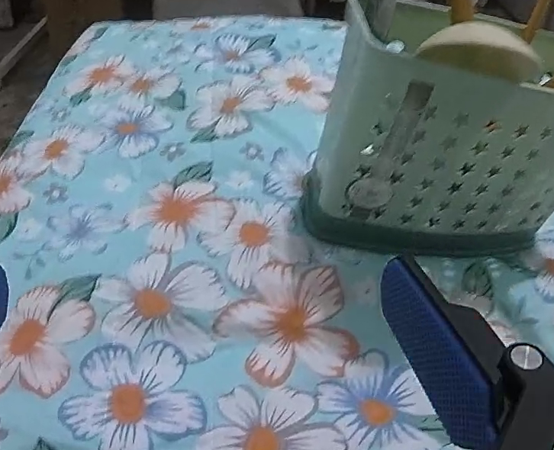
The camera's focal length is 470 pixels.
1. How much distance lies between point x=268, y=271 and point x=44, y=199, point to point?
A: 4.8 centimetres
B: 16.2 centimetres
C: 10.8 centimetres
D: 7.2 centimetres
B: 16.2 centimetres
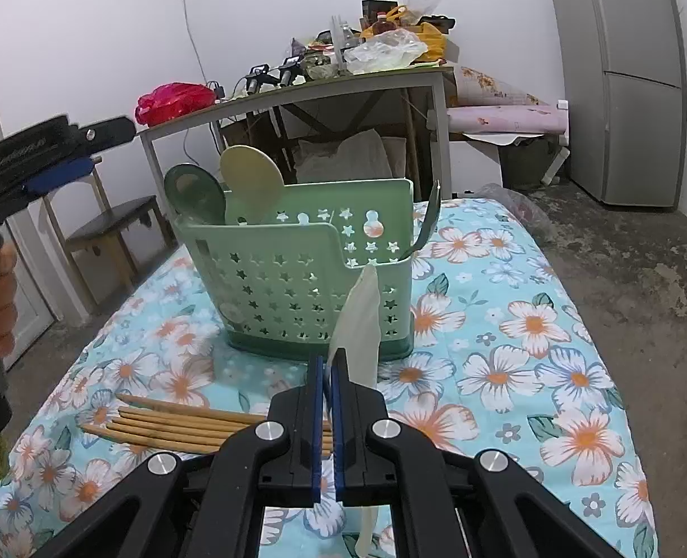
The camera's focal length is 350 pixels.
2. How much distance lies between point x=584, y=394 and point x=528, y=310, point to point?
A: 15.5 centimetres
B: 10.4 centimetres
B: 10.4 centimetres
